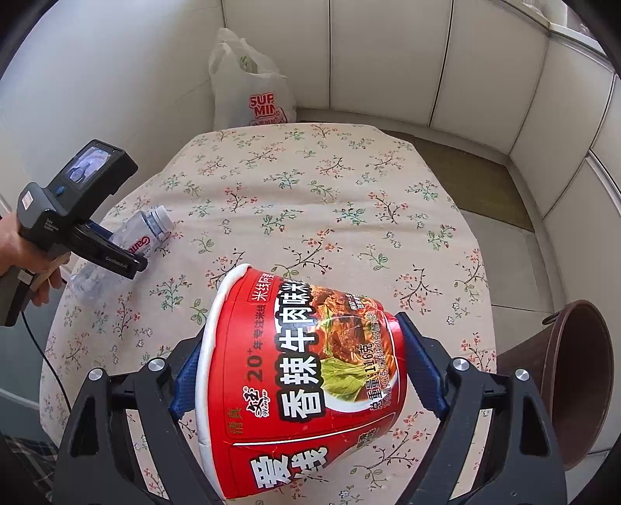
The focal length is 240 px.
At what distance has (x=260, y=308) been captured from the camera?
0.095 m

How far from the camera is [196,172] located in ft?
1.168

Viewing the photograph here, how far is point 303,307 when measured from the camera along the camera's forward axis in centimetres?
9.9

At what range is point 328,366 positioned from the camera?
0.264 feet

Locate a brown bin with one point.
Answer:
(578, 381)

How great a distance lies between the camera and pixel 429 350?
8.1 cm

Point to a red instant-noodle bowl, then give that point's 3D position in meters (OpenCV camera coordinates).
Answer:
[311,389], at (0.000, 0.046, 0.073)

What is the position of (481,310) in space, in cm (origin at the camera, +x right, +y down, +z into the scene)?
(19.0, 6.3, 21.2)

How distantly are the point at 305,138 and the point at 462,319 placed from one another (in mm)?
369

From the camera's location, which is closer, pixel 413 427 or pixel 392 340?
pixel 392 340

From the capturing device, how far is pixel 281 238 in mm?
273

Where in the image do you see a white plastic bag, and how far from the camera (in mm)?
(248, 89), 621 mm

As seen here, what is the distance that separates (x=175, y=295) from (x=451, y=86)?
98.9 cm

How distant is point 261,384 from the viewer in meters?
0.071

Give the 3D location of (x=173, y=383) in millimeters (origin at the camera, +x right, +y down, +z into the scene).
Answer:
(-48, 45, 64)

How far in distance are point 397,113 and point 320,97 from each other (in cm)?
30.4

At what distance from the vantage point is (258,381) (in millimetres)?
72

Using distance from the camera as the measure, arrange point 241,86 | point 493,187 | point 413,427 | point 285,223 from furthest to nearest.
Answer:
point 493,187 > point 241,86 > point 285,223 > point 413,427

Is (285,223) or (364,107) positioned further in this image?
(364,107)

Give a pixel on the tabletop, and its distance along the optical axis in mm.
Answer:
(349, 202), 298 mm

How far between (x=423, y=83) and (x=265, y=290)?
91.7cm
